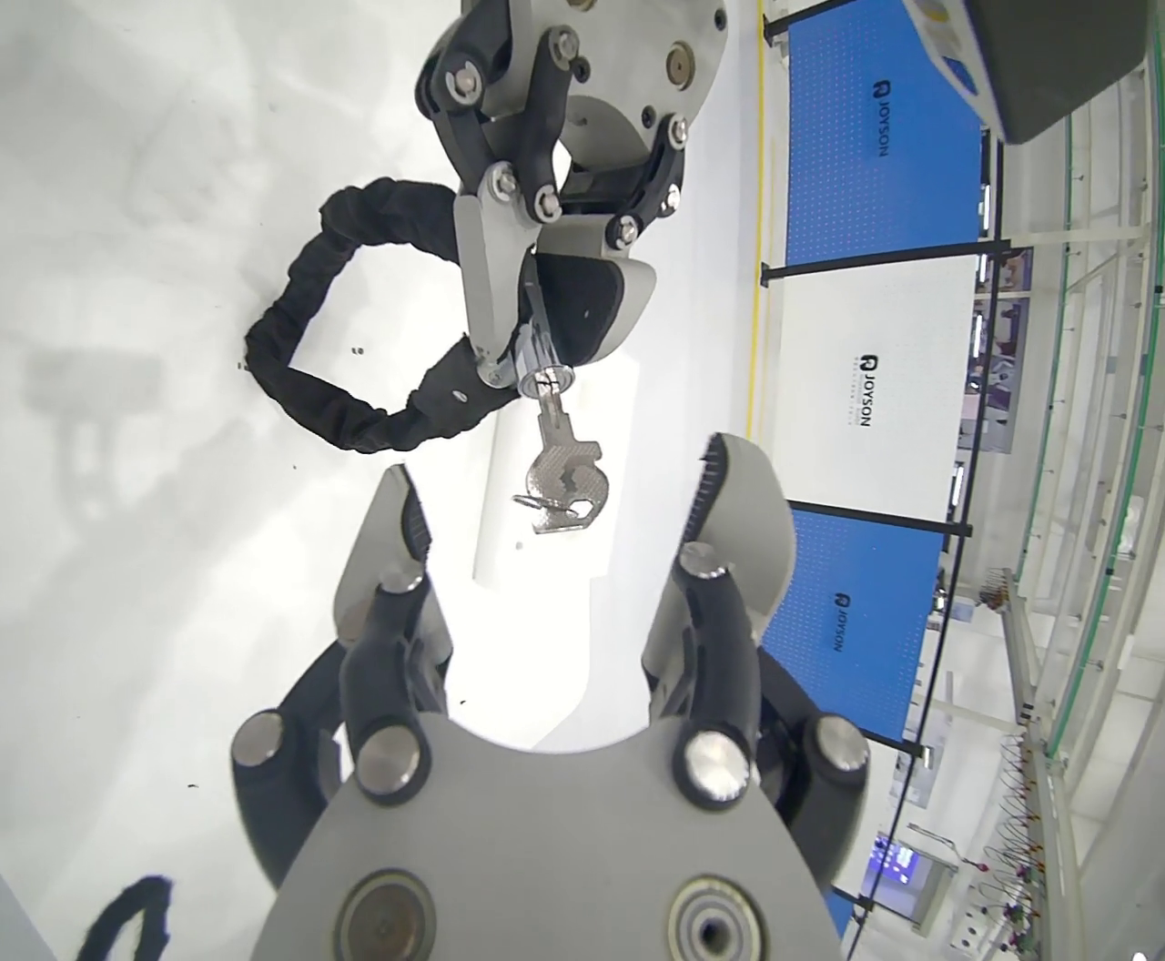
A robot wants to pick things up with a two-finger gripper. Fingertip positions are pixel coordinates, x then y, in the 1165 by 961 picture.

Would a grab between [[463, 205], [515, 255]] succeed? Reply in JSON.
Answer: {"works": false, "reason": "misses"}

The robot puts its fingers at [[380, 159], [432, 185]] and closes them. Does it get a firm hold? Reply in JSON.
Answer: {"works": false, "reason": "slips"}

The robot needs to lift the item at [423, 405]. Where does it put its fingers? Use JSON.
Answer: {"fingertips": [[384, 325], [436, 334]]}

